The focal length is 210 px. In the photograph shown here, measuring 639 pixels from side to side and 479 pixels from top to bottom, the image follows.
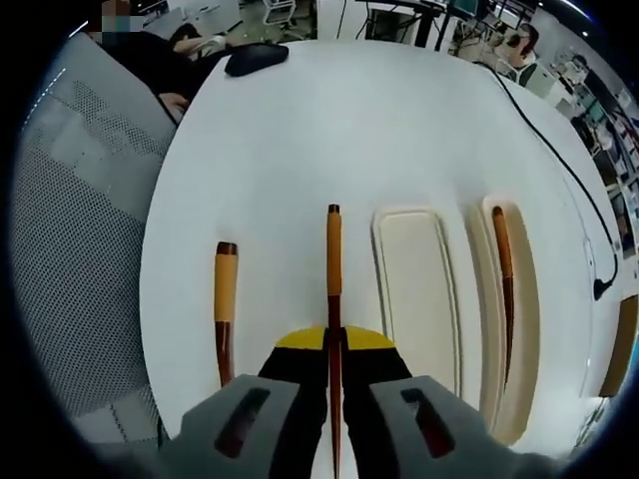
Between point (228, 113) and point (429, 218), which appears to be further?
point (228, 113)

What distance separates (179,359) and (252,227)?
4.89 inches

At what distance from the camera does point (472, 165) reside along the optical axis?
168 millimetres

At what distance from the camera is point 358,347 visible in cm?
8.1

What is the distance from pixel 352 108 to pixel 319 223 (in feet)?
0.44

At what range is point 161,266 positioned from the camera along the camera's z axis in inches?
5.29

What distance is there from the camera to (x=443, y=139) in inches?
7.03

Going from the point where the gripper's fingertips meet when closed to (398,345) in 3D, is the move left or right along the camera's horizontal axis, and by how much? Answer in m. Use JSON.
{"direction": "right", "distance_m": 0.033}

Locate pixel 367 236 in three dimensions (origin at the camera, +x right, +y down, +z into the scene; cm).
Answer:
(2.6, 0.2, 14.3)

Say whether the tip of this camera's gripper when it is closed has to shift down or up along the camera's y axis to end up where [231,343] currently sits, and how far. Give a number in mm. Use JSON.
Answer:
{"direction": "down", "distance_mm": 18}

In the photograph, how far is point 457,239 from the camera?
0.464ft

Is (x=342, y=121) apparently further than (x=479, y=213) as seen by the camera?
Yes

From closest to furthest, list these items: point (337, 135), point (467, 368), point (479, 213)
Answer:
1. point (467, 368)
2. point (479, 213)
3. point (337, 135)

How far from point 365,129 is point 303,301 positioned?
0.16m

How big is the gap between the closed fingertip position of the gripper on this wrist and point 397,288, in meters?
0.04

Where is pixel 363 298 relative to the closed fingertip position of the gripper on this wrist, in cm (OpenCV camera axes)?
(1.0, -1.3, 0.2)

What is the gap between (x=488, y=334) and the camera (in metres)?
0.11

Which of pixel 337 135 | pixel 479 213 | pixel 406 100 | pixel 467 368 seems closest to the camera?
pixel 467 368

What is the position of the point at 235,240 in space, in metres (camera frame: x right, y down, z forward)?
(-0.069, 0.006, 0.142)

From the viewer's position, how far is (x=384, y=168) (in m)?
0.16

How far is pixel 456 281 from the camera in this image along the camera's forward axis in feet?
0.43

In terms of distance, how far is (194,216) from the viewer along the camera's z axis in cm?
15.0

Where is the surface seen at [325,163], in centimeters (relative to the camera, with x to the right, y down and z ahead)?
(-0.4, -5.7, 16.5)

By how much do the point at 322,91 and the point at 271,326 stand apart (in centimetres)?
23.8

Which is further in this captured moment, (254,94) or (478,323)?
(254,94)

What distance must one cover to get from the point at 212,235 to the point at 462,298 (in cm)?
19.3

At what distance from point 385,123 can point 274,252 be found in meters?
0.16
